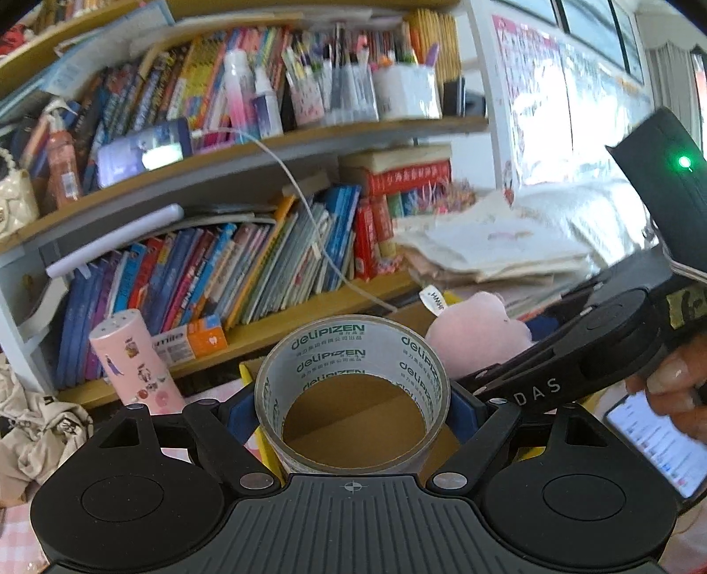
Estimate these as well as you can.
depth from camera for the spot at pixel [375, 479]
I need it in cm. About 6.1 cm.
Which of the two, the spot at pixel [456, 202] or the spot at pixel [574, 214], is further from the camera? The spot at pixel [574, 214].
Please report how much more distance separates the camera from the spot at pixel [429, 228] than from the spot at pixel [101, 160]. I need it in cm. About 23.1 cm.
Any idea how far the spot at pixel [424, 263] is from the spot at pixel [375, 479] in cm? About 44.6 cm.
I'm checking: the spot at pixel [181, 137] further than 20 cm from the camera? Yes.
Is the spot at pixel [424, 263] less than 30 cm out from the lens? No.
